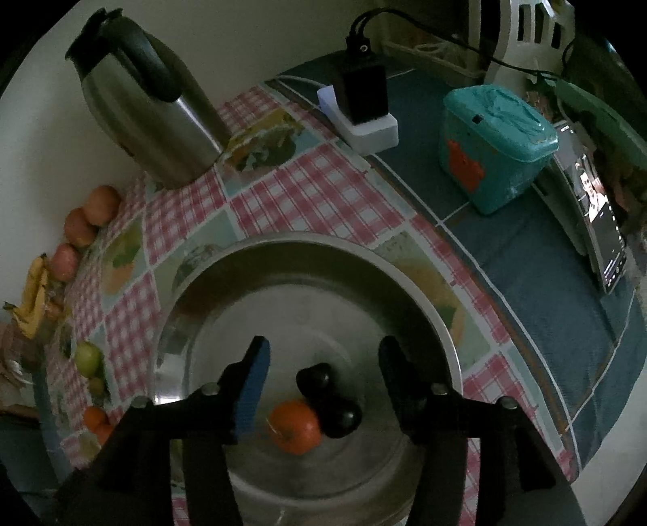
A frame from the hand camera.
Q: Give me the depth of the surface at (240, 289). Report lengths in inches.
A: 7.6 inches
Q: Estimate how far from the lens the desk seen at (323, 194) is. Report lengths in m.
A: 0.213 metres
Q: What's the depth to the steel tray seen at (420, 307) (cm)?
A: 13.4 centimetres
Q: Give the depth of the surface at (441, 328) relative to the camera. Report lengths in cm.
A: 12.7 centimetres
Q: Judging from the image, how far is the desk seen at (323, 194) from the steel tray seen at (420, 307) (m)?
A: 0.133 metres
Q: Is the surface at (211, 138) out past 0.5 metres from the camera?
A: no
